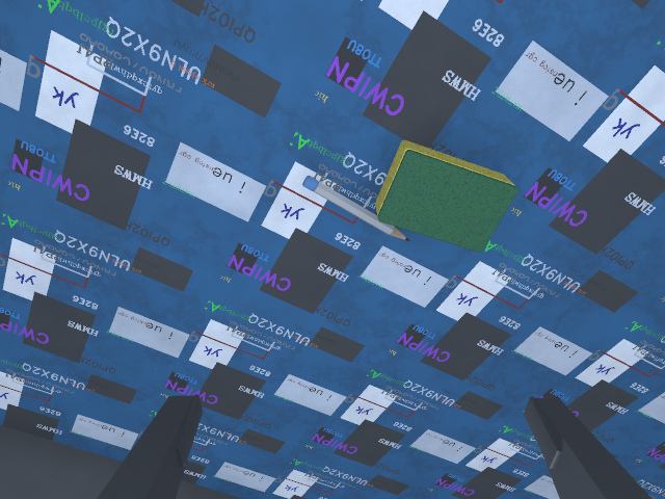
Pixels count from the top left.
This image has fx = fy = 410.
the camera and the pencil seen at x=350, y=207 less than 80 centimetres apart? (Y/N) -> Y
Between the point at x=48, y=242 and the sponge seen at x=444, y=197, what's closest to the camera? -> It looks like the sponge seen at x=444, y=197 is nearer.
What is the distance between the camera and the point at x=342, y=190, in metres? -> Roughly 0.360 metres.
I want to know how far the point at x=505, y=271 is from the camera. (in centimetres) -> About 40.1 centimetres.
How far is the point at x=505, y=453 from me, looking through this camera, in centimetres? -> The point at x=505, y=453 sits about 55.0 centimetres away.
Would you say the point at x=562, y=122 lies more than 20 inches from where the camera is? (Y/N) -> N
